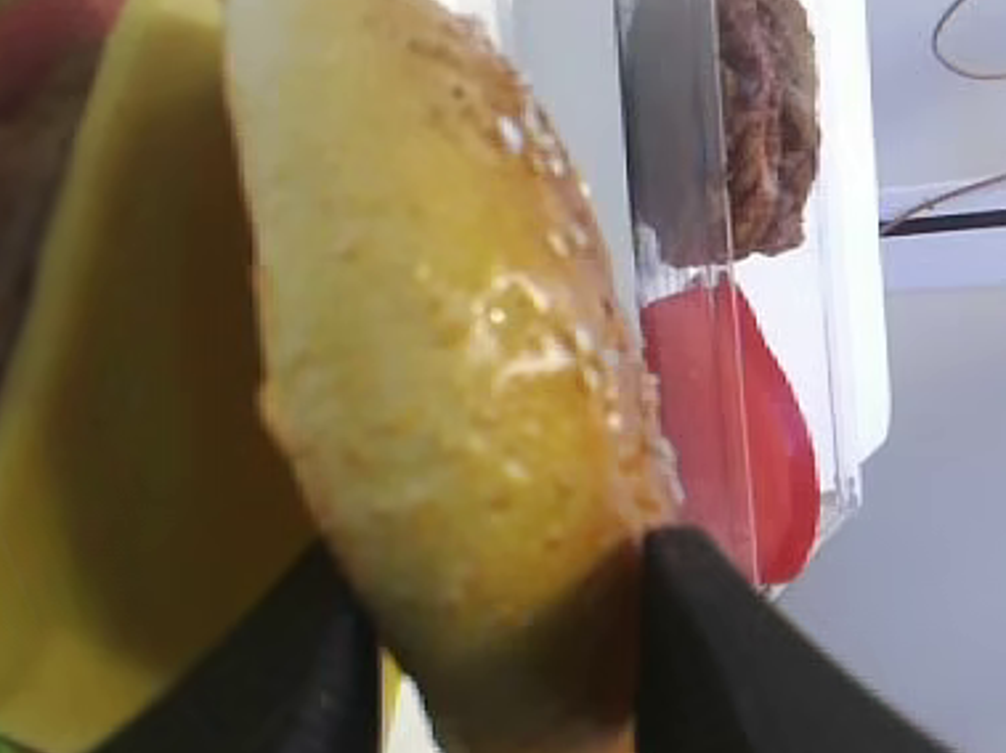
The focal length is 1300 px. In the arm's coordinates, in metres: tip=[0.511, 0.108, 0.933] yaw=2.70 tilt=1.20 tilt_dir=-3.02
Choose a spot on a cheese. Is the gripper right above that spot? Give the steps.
Cheese: at (104, 489)
Where the gripper would land: (506, 672)
Gap right in the image ≈ -0.019 m
Gap up in the image ≈ 0.017 m
Image right, in the arm's axes = (cos(yaw), sin(yaw)) = (cos(2.70), sin(2.70)) = (-0.904, 0.427)
Image up, in the arm's axes = (-sin(yaw), cos(yaw)) = (-0.427, -0.904)
Move = gap right × image right + gap up × image up = -0.019 × (-0.904, 0.427) + 0.017 × (-0.427, -0.904) = (0.010, -0.023) m
Goal = tip + move = (0.511, 0.108) + (0.010, -0.023) = (0.521, 0.085) m
Distance to move = √(0.010² + (-0.023)²) = 0.025 m
Lined up (within 0.02 m)? 0.025 ≥ 0.02, so no
